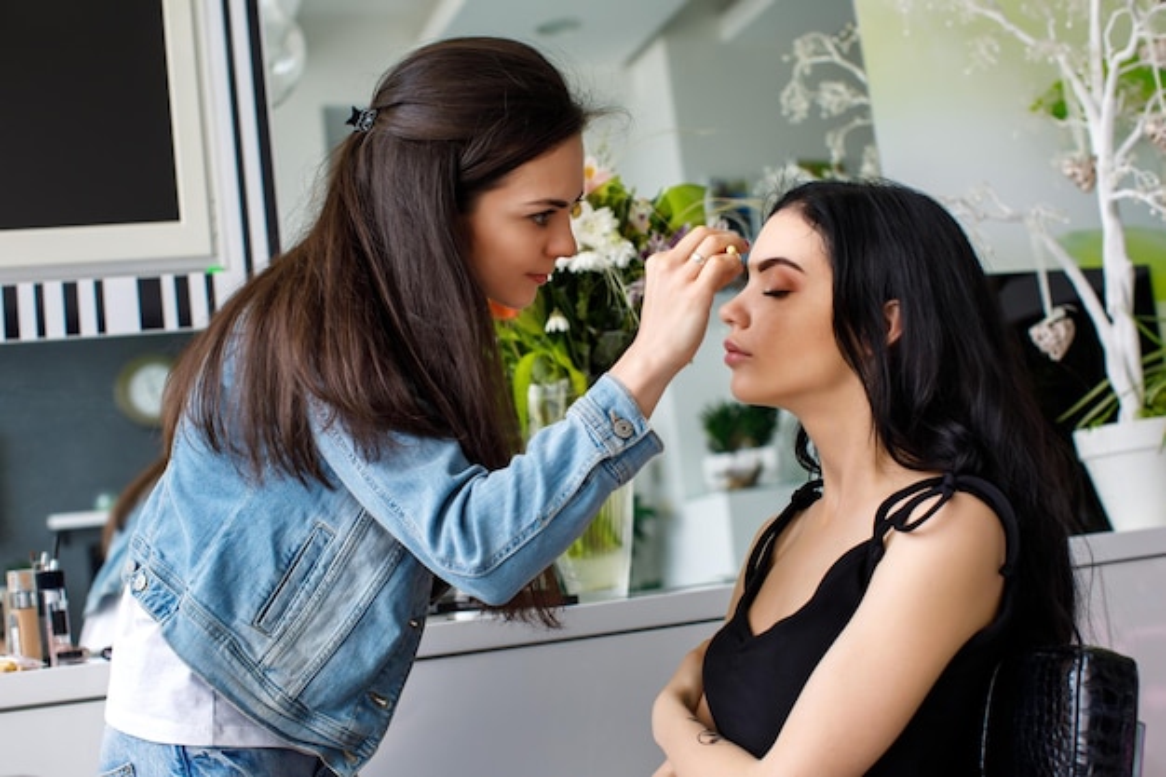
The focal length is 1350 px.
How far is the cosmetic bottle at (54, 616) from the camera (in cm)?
179.0
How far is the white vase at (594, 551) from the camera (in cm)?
192.0
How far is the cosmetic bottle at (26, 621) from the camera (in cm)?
179.7
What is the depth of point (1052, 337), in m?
2.47
